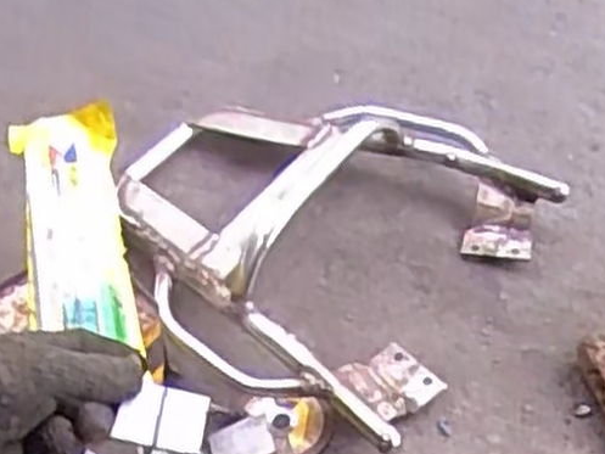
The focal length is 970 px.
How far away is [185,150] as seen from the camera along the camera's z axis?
1.040 metres

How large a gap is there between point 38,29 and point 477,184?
569mm

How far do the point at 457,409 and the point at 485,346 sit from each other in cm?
7.7

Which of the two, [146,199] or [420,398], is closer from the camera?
[420,398]

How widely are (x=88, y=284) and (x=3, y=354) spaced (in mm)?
241

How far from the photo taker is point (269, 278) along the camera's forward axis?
922 mm

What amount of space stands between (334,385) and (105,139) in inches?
12.05

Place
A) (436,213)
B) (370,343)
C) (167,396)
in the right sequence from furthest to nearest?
1. (436,213)
2. (370,343)
3. (167,396)

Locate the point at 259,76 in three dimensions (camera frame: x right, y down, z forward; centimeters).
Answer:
(-5.3, -19.0, 122.8)

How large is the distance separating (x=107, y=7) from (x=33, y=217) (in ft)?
1.527

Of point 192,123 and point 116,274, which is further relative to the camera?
point 192,123

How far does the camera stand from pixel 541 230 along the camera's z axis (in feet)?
3.209

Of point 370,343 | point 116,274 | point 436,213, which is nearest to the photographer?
point 116,274

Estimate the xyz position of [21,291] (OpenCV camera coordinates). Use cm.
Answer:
(-22.4, 5.2, 79.6)

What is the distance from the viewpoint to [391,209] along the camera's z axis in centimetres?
101.0

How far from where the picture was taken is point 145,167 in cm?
106.6

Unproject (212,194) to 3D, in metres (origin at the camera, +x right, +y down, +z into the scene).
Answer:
(-0.093, -0.034, 1.012)

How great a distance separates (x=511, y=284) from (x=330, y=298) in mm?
175

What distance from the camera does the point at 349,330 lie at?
889 mm

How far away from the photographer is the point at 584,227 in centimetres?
97.8

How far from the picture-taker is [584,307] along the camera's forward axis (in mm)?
916

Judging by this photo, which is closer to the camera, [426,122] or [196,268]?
[196,268]

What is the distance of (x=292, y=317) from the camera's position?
0.878m
